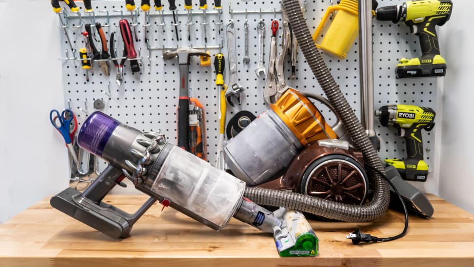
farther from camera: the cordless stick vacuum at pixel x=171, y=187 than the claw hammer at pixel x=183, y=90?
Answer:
No
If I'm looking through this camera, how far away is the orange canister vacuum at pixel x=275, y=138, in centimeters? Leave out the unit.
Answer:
86.0
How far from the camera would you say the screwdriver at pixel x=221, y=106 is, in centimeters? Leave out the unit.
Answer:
101.6
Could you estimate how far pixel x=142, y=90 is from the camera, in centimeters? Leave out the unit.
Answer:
104.8
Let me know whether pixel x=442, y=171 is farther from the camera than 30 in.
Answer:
Yes
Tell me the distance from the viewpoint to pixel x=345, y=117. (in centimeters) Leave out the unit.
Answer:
87.3
